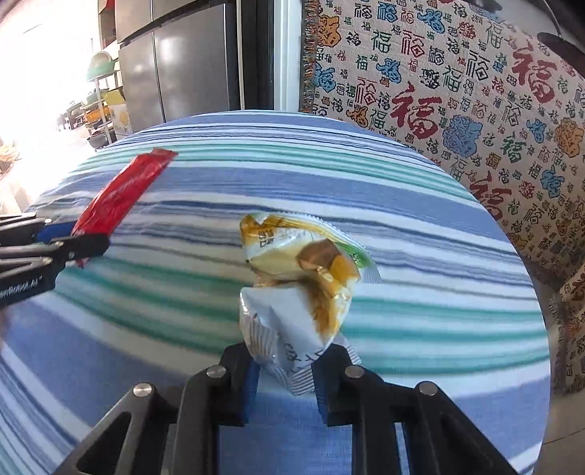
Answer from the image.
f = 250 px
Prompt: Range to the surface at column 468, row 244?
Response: Somewhere near 18.6 centimetres.

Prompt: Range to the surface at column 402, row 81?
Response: Somewhere near 42.3 centimetres.

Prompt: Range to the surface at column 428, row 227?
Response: Somewhere near 19.6 centimetres.

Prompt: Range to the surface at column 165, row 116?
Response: Somewhere near 84.8 centimetres.

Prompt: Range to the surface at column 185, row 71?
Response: Somewhere near 64.9 centimetres.

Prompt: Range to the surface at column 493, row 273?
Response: Somewhere near 16.2 centimetres.

